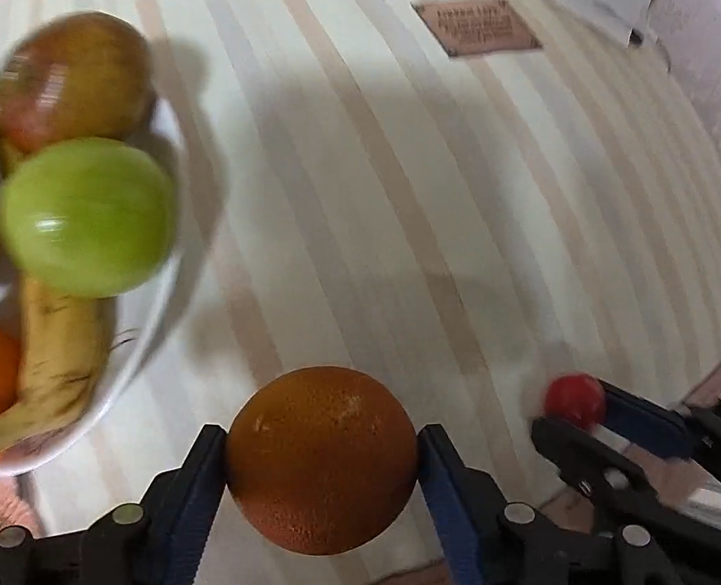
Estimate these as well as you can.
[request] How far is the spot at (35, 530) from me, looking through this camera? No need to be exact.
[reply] Roughly 5 inches.
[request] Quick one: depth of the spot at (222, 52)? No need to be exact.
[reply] Roughly 8 inches.
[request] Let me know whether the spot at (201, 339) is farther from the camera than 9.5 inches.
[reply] No.
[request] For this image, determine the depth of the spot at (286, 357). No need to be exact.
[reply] Roughly 7 inches.
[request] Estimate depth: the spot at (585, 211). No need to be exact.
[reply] Roughly 8 inches.
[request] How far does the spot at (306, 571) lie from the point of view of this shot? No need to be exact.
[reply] Roughly 6 inches.
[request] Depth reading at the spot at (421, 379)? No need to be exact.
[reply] Roughly 7 inches.
